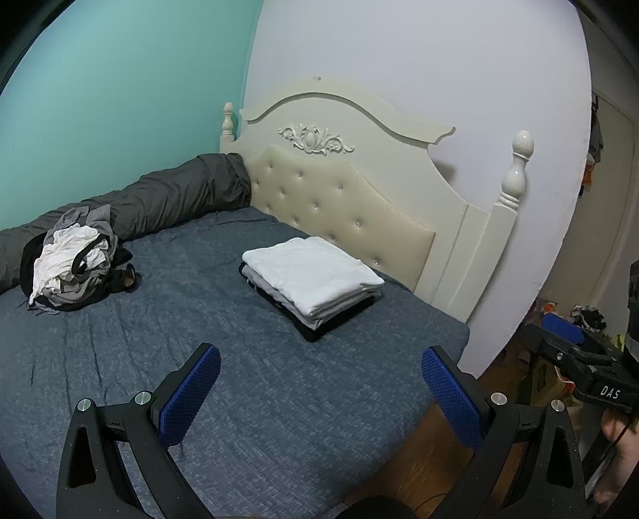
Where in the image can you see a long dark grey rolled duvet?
[172,196]

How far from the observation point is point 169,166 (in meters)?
1.058

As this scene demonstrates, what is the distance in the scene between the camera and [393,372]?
500mm

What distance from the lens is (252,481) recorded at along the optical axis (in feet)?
0.936

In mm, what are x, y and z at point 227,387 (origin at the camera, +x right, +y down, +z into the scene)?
(-189, 233, 439)

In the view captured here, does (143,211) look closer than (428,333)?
No

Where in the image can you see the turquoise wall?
[120, 100]

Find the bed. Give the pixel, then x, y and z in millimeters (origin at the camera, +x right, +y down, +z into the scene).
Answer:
(260, 399), at (-119, 247, 428)

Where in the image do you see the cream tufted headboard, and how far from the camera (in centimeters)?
[340,200], 81.6 centimeters

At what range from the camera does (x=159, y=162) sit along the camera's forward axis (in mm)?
1003

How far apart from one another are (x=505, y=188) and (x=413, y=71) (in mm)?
472

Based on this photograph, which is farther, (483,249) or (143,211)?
(143,211)

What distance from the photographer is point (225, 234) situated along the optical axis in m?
0.958

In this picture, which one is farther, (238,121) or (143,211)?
(238,121)

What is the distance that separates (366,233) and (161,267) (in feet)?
2.344

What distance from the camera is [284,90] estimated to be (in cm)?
78.4

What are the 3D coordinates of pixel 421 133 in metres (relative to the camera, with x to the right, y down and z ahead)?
(0.271, -0.375, 0.550)

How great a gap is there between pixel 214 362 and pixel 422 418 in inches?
19.89

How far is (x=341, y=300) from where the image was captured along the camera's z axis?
0.571 metres

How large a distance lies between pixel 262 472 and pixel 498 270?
782 mm

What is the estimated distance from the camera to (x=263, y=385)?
457 millimetres
